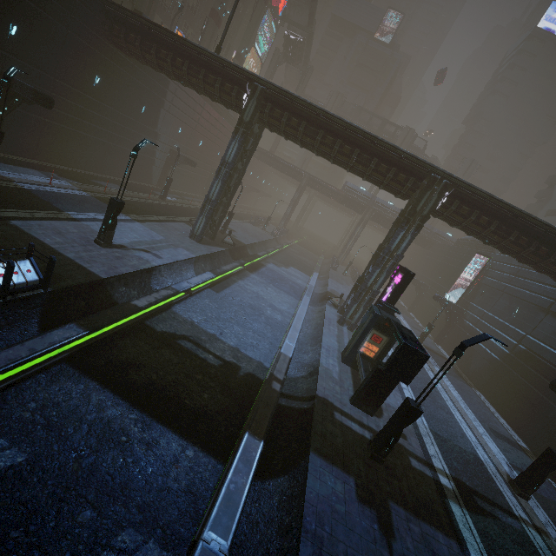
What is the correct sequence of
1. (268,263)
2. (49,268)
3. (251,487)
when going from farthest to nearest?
(268,263), (49,268), (251,487)

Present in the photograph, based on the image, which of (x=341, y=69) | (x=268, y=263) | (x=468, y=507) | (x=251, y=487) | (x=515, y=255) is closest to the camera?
(x=251, y=487)

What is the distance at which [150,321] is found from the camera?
1230 centimetres

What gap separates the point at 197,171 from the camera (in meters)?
41.9

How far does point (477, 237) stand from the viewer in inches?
771

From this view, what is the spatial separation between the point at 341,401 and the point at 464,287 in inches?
1193

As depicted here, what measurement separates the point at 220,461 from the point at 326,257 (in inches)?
2190

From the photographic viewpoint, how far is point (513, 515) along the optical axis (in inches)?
422

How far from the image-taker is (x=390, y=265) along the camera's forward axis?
1958 cm

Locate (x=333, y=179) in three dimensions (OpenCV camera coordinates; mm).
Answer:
(14870, -26579, 74938)

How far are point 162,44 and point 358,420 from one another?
85.7ft

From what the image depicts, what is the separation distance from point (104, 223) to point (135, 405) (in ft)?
30.4

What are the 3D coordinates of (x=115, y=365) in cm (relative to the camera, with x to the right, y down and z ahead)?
(-545, 294, 935)

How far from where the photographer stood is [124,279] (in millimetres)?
12742

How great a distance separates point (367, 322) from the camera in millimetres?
15000

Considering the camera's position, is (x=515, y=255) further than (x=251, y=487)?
Yes

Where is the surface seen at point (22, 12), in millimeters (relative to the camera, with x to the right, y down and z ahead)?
(-14840, -15394, 16125)

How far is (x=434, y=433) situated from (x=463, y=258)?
31.6 m

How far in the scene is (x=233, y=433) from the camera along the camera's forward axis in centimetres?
919

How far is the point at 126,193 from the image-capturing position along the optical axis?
25156mm

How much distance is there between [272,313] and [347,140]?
12650mm

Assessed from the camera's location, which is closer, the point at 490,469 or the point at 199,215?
the point at 490,469

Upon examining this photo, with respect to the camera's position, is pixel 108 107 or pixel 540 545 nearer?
pixel 540 545
